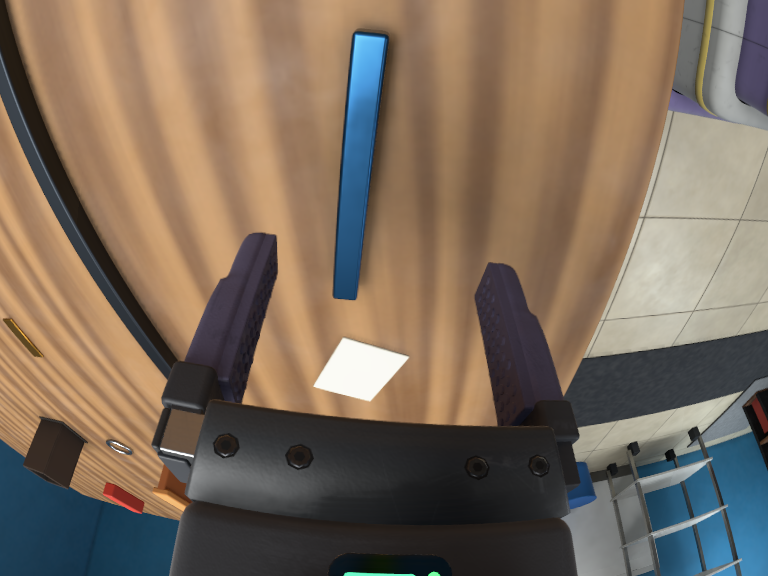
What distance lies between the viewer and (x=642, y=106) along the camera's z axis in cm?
14.6

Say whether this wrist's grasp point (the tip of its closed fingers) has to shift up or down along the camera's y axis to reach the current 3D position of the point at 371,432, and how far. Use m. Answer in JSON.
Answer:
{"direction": "down", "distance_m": 0.033}

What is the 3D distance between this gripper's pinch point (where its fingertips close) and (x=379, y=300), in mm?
109

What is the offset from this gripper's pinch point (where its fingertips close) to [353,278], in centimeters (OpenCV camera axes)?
(-1.5, 0.2, 7.7)

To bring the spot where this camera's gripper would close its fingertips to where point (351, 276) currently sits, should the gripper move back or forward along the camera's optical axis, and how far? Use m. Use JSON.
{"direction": "forward", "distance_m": 0.076}

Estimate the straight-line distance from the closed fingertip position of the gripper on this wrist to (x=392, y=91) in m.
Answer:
0.079

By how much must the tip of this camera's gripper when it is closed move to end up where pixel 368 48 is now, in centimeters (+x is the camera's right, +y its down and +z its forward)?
(-0.5, -8.1, -0.3)

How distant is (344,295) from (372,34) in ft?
0.442

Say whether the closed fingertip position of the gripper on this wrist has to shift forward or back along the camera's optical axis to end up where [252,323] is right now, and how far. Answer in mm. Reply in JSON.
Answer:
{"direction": "back", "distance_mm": 32}

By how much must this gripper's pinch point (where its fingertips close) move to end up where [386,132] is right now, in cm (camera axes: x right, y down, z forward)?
(0.2, -6.2, 3.5)

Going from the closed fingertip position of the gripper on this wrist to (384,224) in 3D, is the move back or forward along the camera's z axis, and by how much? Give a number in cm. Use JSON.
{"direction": "forward", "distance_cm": 7.0}

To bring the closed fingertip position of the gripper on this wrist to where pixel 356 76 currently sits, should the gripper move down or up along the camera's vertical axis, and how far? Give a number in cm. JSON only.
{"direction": "up", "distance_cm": 7.3}

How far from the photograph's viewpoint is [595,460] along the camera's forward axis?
8.455 ft

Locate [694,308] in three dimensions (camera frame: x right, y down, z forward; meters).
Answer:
(1.385, 0.091, 1.376)

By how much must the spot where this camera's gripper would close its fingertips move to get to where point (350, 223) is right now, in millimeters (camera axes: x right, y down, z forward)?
(-15, -23, 53)

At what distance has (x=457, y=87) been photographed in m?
0.149

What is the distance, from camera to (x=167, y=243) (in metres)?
0.208

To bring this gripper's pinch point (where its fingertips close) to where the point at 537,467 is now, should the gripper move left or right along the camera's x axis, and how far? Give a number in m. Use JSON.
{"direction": "right", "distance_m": 0.030}
